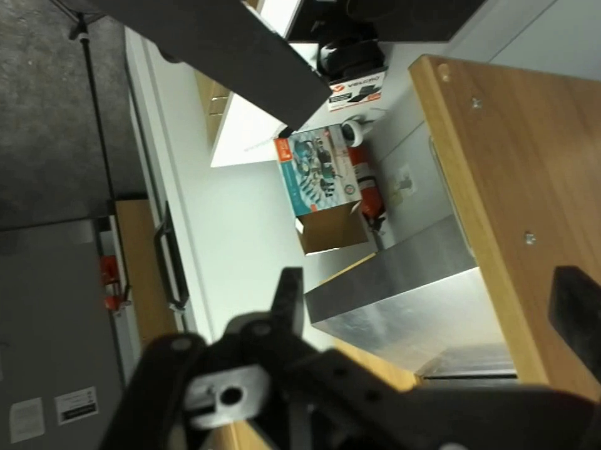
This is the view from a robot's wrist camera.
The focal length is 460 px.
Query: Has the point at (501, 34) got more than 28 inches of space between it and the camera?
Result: yes
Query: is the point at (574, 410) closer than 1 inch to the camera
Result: no
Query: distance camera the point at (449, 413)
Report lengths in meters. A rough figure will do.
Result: The camera is 0.08 meters from the point at (449, 413).
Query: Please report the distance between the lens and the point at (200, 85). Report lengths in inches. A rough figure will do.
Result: Around 70 inches.
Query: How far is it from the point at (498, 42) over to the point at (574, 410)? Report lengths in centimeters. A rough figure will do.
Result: About 129 centimeters.
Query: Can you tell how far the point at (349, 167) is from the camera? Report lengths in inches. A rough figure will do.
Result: 61 inches or so.
